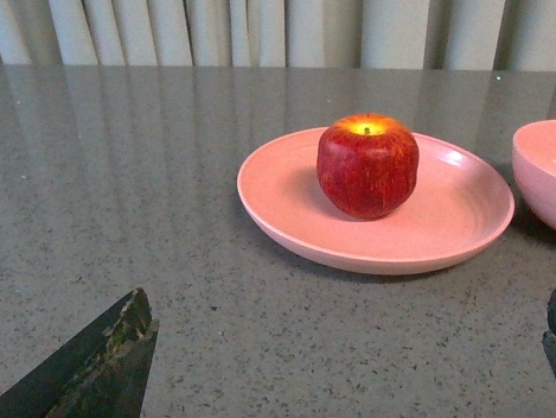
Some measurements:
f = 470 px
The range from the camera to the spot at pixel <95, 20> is 0.69 meters.
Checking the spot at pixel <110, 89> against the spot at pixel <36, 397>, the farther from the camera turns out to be the spot at pixel <110, 89>.
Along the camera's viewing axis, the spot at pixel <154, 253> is 0.31 meters out.
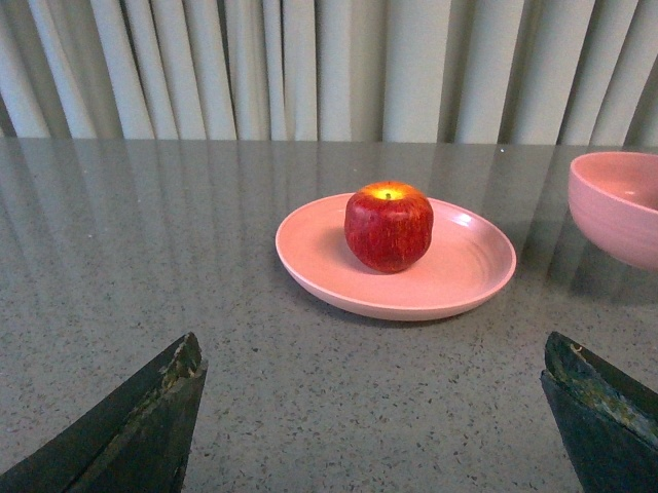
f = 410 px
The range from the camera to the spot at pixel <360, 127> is 0.73 meters.
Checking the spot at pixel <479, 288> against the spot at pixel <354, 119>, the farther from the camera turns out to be the spot at pixel <354, 119>.
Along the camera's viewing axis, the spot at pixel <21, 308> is 0.30 meters out.
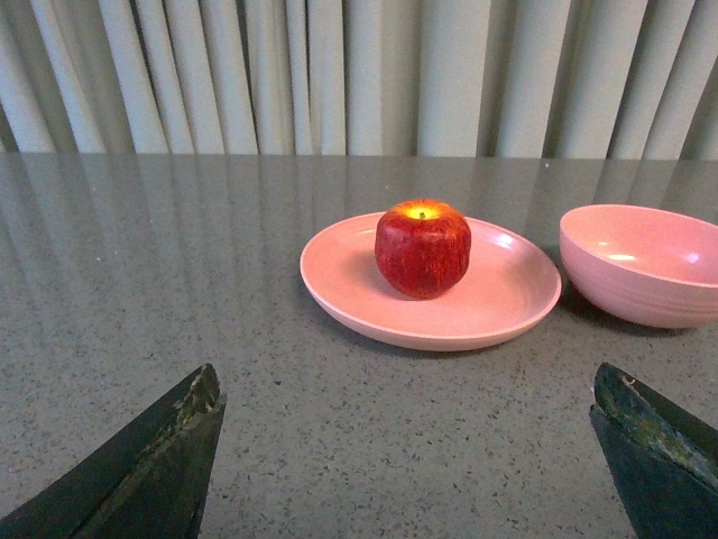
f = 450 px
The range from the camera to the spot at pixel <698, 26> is 0.61 meters.
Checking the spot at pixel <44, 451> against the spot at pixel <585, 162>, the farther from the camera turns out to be the spot at pixel <585, 162>.
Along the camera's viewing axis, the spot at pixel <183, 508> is 0.08 meters out.
